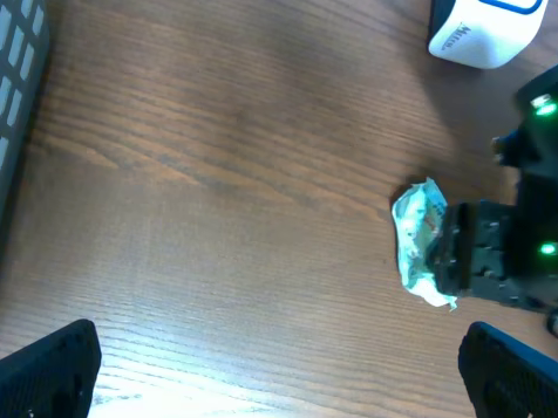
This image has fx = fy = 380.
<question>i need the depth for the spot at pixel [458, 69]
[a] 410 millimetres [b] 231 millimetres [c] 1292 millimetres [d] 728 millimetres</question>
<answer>a</answer>
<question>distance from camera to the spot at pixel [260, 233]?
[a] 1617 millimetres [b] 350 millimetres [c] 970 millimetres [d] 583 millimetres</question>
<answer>b</answer>
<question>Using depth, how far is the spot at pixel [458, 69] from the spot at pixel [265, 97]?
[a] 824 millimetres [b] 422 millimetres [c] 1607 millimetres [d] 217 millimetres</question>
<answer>d</answer>
